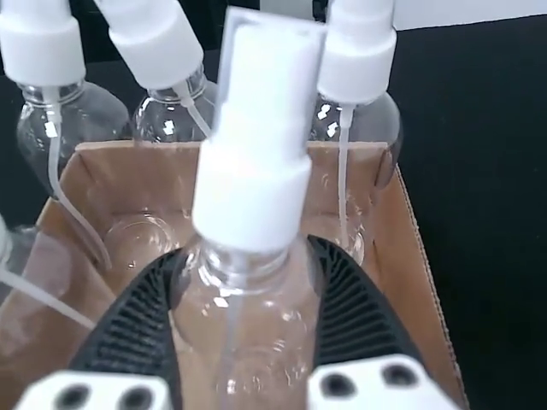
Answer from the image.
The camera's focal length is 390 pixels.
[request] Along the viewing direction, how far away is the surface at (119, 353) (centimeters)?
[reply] I'd say 8.2 centimeters.
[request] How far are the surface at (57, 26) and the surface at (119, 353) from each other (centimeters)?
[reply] They're about 10.0 centimeters apart.
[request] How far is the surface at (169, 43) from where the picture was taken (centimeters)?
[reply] Its depth is about 11.9 centimeters.
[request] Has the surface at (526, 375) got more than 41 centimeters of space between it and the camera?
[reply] No.
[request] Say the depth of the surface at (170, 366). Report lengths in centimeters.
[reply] 8.1 centimeters from the camera.
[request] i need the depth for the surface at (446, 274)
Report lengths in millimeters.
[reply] Looks like 204 millimeters.
